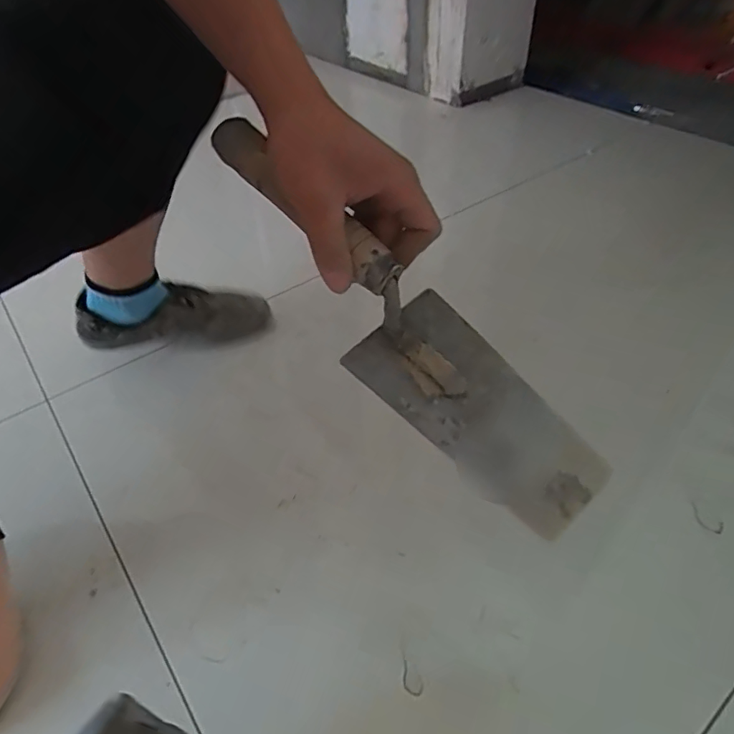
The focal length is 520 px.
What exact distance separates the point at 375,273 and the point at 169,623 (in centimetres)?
40.5

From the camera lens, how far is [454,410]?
33.9 cm

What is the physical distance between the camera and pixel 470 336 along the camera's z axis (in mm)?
361

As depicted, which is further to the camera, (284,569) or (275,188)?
(284,569)

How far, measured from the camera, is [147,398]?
71.3 centimetres

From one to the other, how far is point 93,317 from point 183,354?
120 millimetres

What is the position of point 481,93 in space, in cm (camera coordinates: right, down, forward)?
(26.3, -63.0, 120.3)

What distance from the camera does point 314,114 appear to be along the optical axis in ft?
0.961

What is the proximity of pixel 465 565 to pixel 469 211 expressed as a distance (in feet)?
2.208

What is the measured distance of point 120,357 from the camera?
0.723 meters

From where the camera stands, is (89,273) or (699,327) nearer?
(89,273)

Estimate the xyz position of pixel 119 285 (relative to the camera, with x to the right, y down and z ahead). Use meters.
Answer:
(-0.297, -0.097, 0.625)

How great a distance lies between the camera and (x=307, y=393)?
70.5cm

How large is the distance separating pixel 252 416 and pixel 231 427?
33mm

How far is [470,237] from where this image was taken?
1015mm

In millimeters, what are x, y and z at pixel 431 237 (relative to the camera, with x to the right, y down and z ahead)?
(39, -78, 315)

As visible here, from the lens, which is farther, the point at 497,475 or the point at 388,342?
the point at 388,342

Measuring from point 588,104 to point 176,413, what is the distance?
1097 mm

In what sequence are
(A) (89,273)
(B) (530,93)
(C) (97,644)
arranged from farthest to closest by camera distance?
(B) (530,93)
(A) (89,273)
(C) (97,644)

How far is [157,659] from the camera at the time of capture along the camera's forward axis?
0.474 m

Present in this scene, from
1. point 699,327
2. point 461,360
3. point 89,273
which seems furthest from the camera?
point 699,327

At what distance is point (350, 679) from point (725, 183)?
100.6 centimetres

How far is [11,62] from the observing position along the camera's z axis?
13.53 inches
